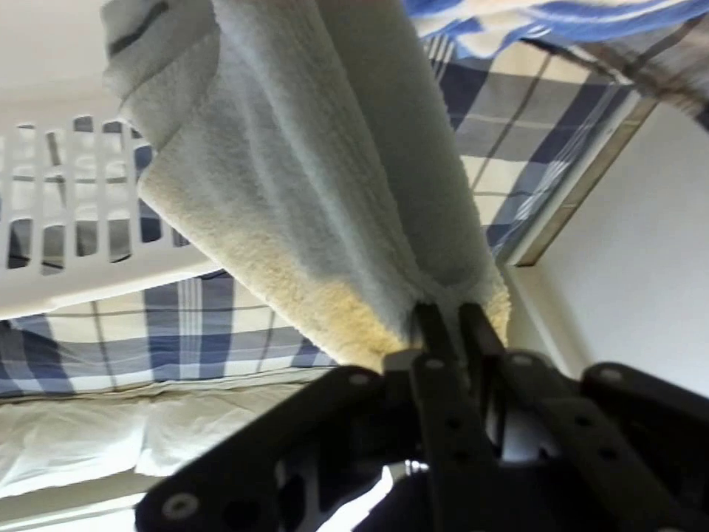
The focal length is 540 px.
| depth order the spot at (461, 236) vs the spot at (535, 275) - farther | The spot at (535, 275). |
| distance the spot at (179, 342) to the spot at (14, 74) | 69.9 centimeters. |
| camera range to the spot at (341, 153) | 16.2 centimeters. |
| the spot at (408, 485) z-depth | 9.1 centimeters. |
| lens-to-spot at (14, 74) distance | 60.2 centimeters. |
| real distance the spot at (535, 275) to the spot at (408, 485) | 187.0 centimeters. |
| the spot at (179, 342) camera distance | 118.9 centimeters. |
